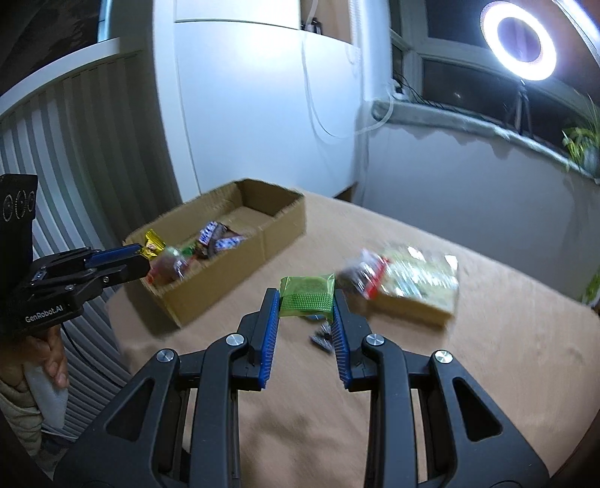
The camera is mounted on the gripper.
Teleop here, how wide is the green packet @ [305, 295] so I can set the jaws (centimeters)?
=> ~2.7 cm.
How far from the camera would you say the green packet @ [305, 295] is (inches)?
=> ~4.5 in.
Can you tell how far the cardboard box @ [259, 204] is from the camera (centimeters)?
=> ~43.1 cm.
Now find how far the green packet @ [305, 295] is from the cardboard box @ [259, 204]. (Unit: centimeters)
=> ~34.0 cm.
